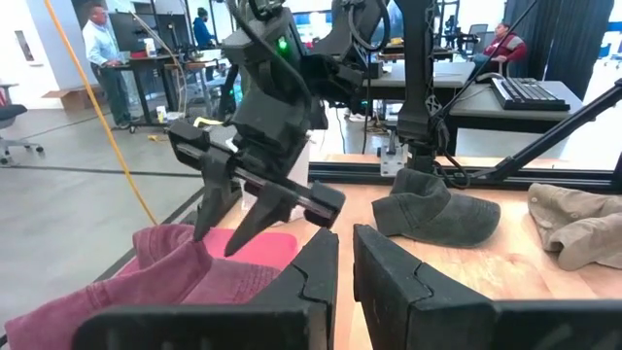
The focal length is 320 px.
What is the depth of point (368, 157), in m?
0.77
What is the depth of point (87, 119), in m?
5.10
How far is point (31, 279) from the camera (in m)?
1.76
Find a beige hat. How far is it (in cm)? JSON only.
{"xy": [593, 212], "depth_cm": 46.0}
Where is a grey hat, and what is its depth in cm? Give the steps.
Pixel: (437, 217)
Endpoints: (380, 199), (499, 220)
Apparent span = sqrt((499 - 380)**2 + (220 - 199)**2) = 121 px
Real span ~ 17.8 cm
Distance = focal length * real span / apparent span = 320 * 17.8 / 121 = 47.1 cm
